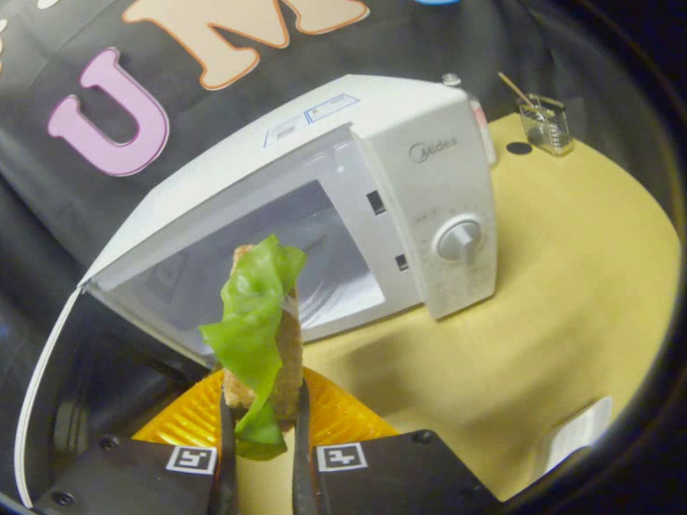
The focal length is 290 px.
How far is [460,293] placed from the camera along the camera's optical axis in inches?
11.40

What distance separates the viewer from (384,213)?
23.1 centimetres

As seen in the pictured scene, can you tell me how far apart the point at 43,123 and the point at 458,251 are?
0.809 meters

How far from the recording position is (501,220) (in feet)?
1.254

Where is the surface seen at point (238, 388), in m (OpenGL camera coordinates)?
(-0.039, -0.061, -0.097)

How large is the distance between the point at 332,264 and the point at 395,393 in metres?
0.212

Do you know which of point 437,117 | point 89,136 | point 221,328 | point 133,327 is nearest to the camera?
point 221,328

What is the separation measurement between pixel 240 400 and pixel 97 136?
0.641 metres

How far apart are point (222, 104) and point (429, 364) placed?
57.4 centimetres

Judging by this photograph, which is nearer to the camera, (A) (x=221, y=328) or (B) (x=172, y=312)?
(A) (x=221, y=328)

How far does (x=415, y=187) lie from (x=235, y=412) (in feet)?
0.609

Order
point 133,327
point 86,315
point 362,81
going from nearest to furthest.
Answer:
point 86,315
point 133,327
point 362,81

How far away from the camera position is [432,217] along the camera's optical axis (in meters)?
0.214

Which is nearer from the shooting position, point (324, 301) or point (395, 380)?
point (395, 380)

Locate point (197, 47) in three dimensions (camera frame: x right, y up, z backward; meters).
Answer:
(-0.221, 0.438, -0.324)

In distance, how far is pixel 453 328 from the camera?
1.020ft

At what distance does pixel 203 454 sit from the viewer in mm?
56

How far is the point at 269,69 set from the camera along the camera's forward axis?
393 millimetres

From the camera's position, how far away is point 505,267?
33.4 cm

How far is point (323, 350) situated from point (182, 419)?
28.6cm

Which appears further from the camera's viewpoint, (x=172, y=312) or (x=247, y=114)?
(x=247, y=114)

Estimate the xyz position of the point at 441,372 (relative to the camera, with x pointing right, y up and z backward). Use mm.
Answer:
(117, -140, -279)

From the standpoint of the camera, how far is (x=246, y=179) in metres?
0.183
